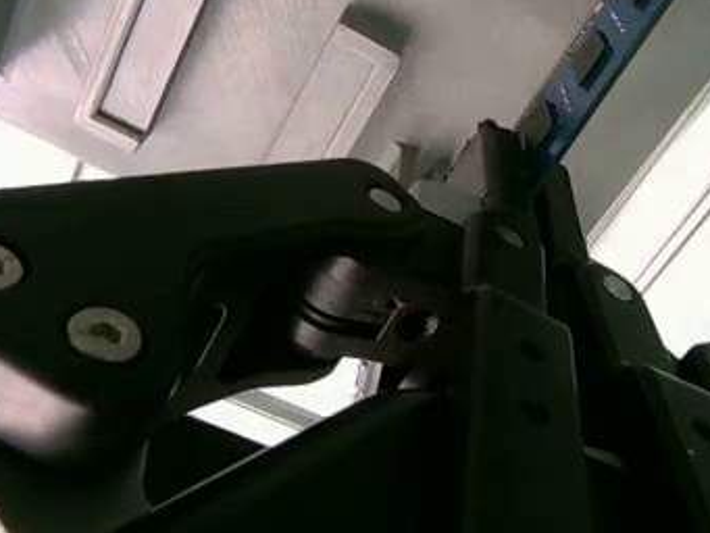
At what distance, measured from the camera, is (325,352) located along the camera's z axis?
11.4cm

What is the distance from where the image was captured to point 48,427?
7.3 cm

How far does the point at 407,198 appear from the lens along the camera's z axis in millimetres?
121

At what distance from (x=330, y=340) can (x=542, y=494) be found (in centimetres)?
4.4

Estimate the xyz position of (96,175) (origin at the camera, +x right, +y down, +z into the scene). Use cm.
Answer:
(-7.3, -2.6, 24.6)

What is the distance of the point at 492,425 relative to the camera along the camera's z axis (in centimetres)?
8.1

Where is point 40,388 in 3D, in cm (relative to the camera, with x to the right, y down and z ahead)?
(-2.6, 1.0, 7.2)

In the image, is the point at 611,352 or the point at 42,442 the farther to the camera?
the point at 611,352

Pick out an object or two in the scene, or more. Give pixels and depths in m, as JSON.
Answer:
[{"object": "gray holder", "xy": [342, 86], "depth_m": 0.205}]

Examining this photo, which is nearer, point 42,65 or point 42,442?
point 42,442

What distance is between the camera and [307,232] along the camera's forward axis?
0.340ft

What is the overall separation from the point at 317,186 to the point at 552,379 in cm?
4.2

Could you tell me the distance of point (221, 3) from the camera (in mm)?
207

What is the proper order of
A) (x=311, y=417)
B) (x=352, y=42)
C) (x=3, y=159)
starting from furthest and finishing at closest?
1. (x=311, y=417)
2. (x=3, y=159)
3. (x=352, y=42)

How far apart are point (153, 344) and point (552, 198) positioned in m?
0.085

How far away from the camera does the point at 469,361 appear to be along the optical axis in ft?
0.296

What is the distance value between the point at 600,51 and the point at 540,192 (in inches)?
1.12

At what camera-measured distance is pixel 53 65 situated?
8.72 inches
